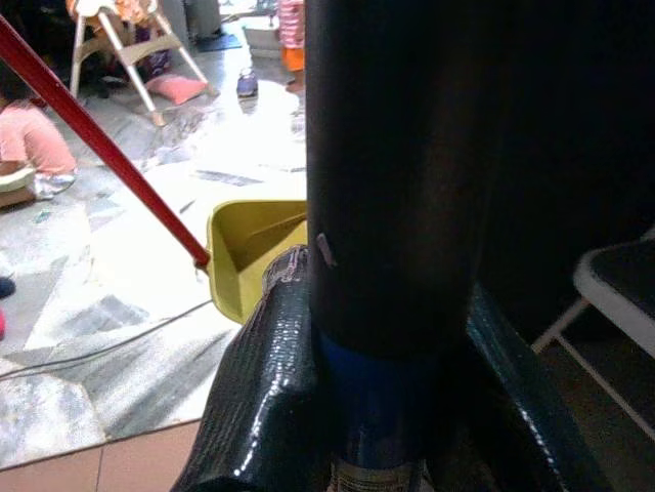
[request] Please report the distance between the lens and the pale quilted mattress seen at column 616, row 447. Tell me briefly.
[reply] I don't see any pale quilted mattress in this image.
